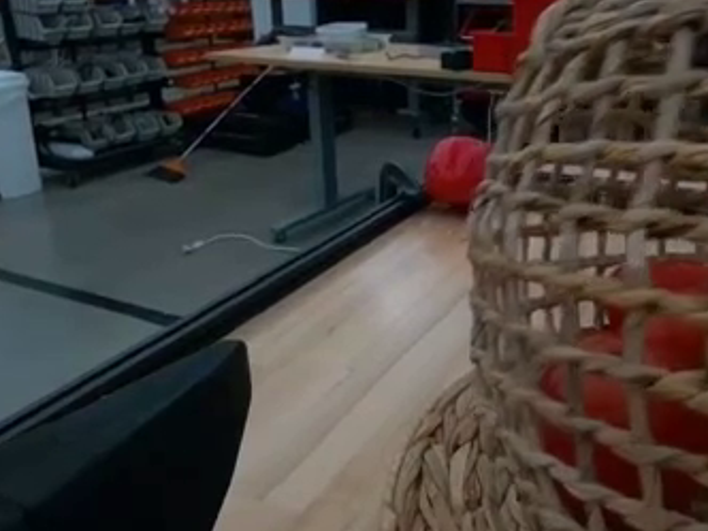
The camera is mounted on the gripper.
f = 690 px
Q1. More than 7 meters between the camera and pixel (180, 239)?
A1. no

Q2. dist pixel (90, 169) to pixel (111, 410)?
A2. 4.29 meters

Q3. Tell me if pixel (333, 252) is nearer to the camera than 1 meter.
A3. yes

